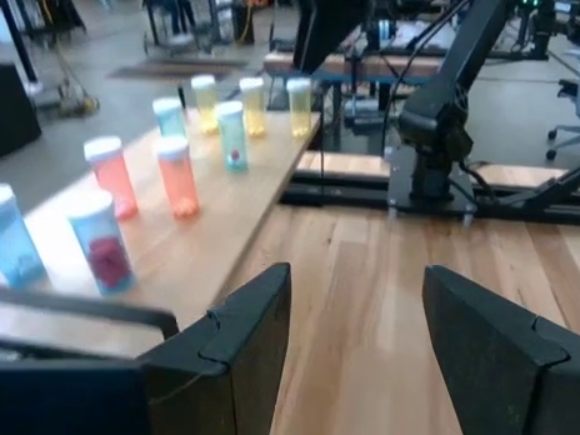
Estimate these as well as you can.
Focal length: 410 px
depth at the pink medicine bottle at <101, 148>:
30.2cm
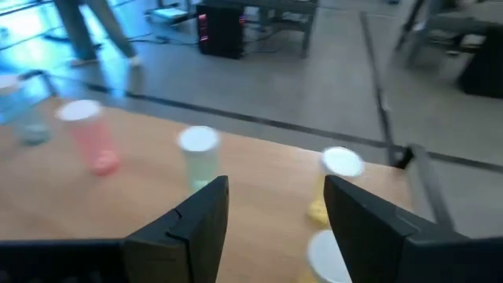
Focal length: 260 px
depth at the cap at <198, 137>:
16.9cm
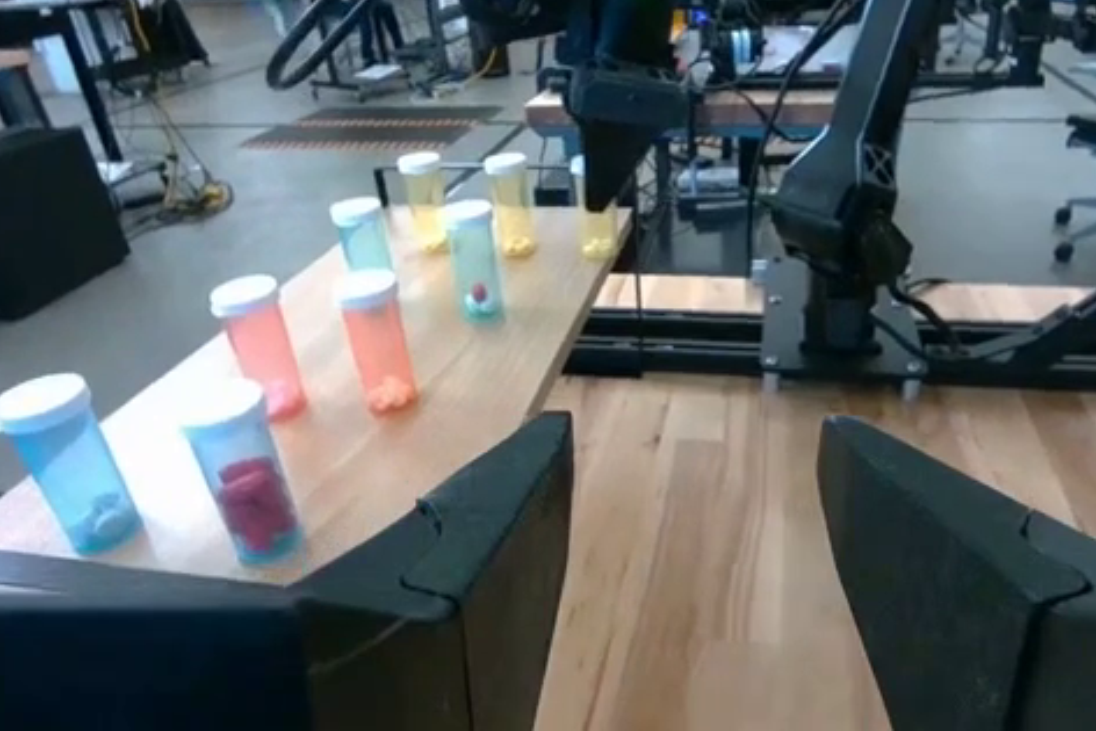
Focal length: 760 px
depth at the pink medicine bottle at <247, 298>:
30.9cm
